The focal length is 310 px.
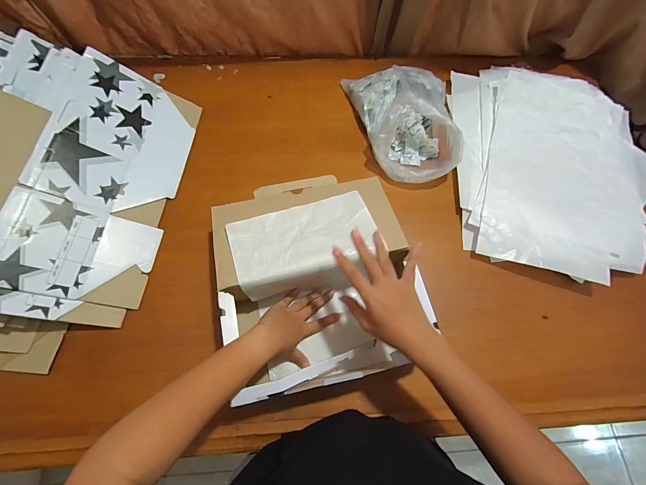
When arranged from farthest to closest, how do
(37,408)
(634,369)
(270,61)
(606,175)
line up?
(270,61) → (606,175) → (634,369) → (37,408)

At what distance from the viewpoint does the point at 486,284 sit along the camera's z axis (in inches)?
21.29

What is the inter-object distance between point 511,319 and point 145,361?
23.59 inches

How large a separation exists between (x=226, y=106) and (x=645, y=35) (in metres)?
0.89

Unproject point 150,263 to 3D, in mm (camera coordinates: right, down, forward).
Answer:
(-293, 35, 529)

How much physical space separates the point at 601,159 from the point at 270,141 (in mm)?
650

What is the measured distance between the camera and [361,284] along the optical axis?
36.9 cm

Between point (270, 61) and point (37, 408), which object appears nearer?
point (37, 408)

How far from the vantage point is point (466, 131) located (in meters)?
0.65

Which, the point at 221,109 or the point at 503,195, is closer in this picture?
the point at 503,195

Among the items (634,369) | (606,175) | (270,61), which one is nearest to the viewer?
(634,369)

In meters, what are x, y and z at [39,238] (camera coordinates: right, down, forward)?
(-0.411, -0.006, 0.452)

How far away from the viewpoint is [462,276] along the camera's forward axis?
0.55 metres

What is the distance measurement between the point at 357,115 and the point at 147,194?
0.43 m

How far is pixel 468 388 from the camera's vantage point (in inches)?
12.71

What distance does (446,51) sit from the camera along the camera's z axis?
71.5 cm

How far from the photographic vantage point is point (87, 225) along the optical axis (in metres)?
0.49

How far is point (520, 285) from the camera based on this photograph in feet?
1.75

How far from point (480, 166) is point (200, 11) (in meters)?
0.61

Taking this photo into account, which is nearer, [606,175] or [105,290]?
[105,290]

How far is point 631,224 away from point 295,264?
1.976ft

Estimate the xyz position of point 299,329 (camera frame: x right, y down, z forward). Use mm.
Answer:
(-35, 129, 461)

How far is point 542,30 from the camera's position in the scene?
0.67 metres
